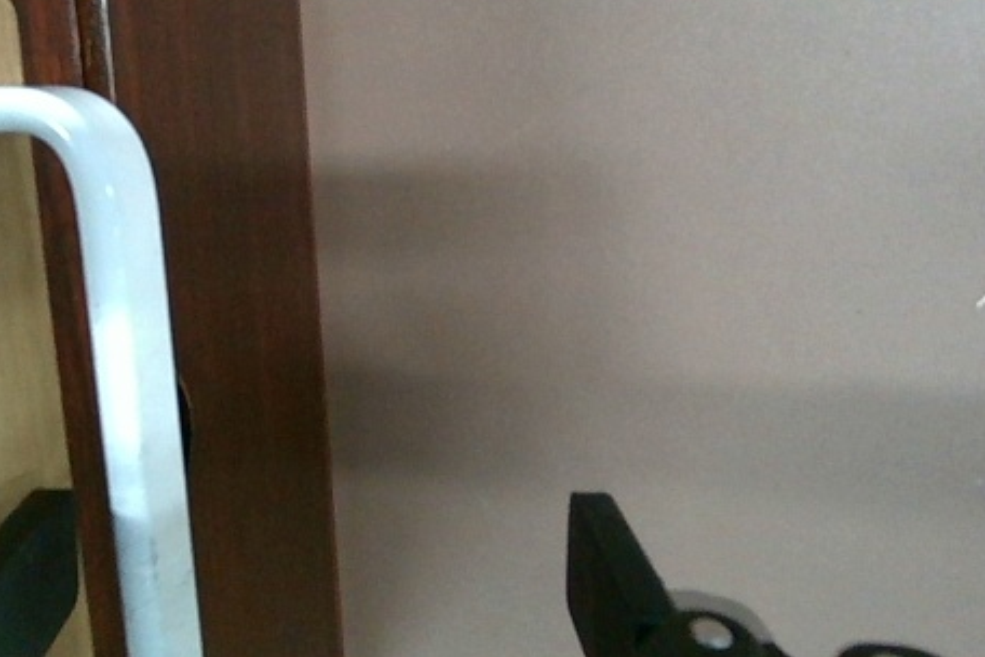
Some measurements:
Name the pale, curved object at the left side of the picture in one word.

Handle

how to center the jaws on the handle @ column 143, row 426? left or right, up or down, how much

3 centimetres to the left, 3 centimetres up.

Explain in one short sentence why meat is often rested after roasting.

Resting lets the juices settle so that less of them runs out when the meat is cut.

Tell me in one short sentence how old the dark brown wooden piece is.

I can't tell its age from the photo.

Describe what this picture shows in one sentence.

A close-up shows a glossy white handle in front of dark reddish-brown wood, with a plain greyish surface to the right and black gripper fingers at the bottom.

